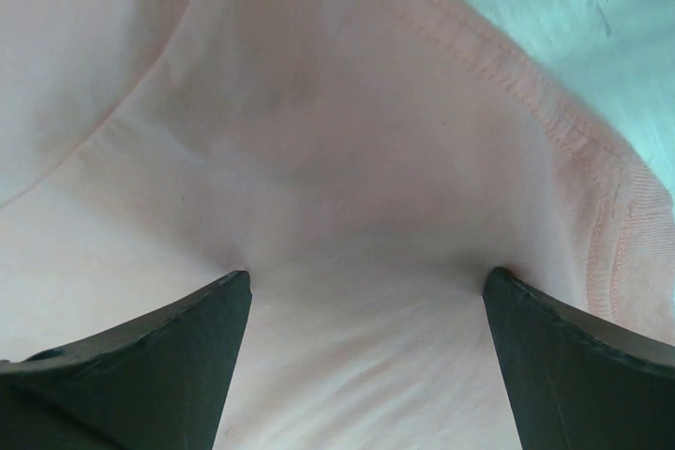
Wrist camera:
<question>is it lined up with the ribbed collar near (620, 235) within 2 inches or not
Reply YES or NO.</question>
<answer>NO.</answer>
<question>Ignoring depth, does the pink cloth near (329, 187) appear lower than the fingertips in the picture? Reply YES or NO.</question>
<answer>NO.</answer>
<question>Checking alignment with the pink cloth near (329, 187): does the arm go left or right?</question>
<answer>Left, I think.</answer>
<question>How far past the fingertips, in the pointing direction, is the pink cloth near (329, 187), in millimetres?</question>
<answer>Still 15 millimetres.</answer>
